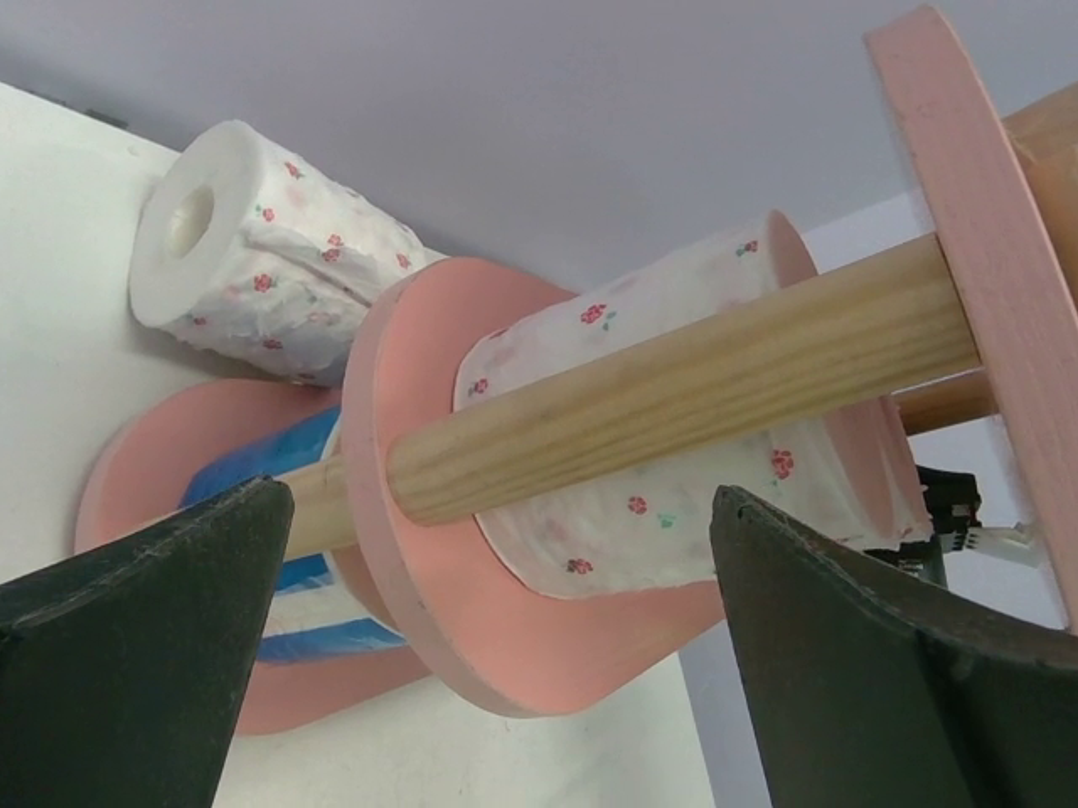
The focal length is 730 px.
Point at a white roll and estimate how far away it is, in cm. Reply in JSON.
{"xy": [270, 253], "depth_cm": 34.1}
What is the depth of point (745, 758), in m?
0.776
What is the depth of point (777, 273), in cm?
19.6
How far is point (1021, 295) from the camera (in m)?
0.132
